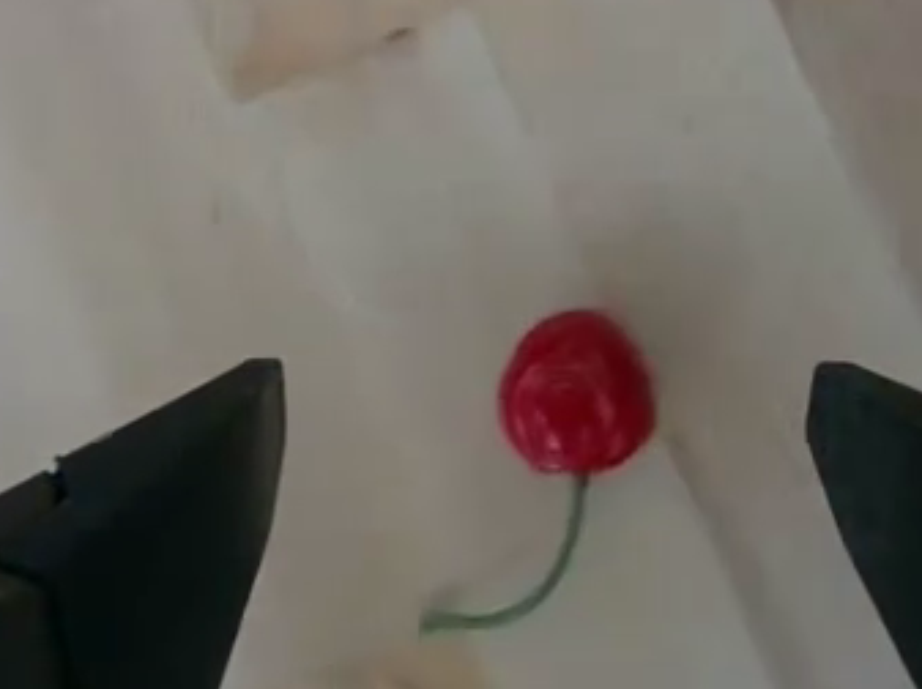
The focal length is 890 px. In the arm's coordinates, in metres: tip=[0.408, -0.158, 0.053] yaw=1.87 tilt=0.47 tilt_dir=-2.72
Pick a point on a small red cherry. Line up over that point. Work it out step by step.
Small red cherry: pixel (573, 395)
Going straight down, the gripper lands at: (548, 389)
Error right in the image ≈ 0.004 m
Error up in the image ≈ 0.000 m
Image right, in the arm's axes = (cos(yaw), sin(yaw)) = (cos(1.87), sin(1.87)) = (-0.295, 0.956)
Image up, in the arm's axes = (-sin(yaw), cos(yaw)) = (-0.956, -0.295)
Move = error right × image right + error up × image up = 0.004 × (-0.295, 0.956) + 0.000 × (-0.956, -0.295) = (-0.001, 0.004) m
Target = tip + move = (0.408, -0.158) + (-0.001, 0.004) = (0.407, -0.154) m
Length of the move = √((-0.001)² + 0.004²) = 0.004 m
Lined up before moving (within 0.02 m)? 0.004 < 0.02, so yes
